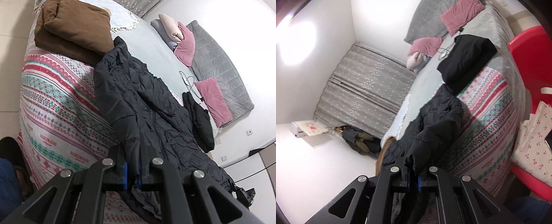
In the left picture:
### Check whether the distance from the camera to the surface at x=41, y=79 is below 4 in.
no

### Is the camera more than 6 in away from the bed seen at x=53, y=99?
yes

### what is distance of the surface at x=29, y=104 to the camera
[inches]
about 9.0 in

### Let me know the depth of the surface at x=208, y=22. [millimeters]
about 1823 mm

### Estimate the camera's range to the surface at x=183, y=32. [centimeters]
about 164.8 cm

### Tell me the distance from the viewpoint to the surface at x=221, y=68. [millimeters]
about 1740 mm

